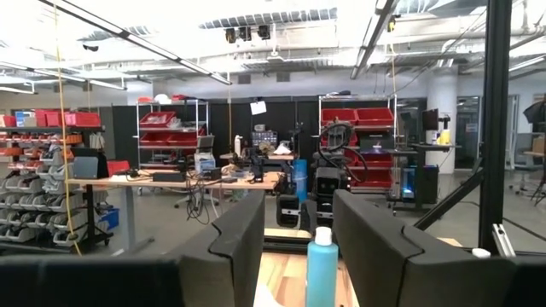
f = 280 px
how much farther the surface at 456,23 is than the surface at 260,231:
12.6 feet.
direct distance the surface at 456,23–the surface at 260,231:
16.5 feet.
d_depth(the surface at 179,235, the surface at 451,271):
10.2 feet.
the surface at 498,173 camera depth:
2.0 feet.
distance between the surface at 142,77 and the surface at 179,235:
11.7 feet.
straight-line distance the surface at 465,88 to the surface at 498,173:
17.0 feet.
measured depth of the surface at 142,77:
17.4 feet.
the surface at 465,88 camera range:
15.7 feet.
